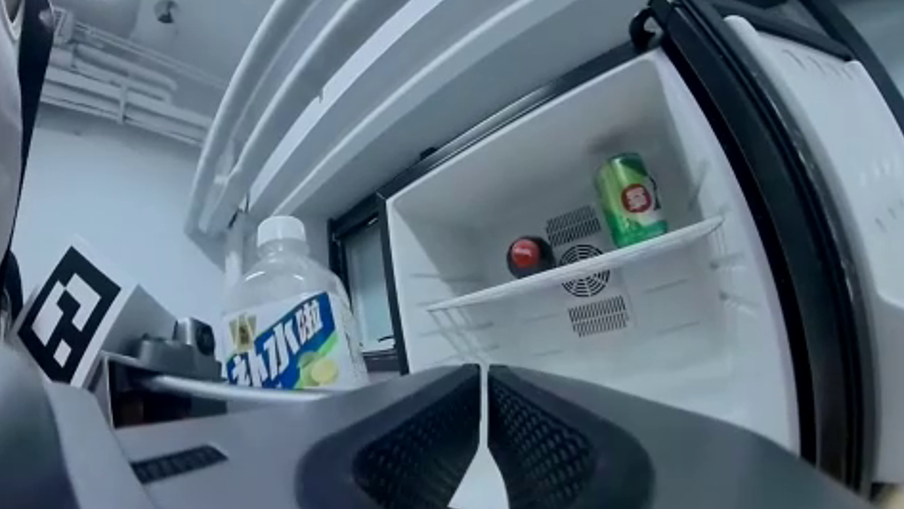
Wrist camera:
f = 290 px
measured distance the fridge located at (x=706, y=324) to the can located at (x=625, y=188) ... 22.5 cm.
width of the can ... 6.3 cm.
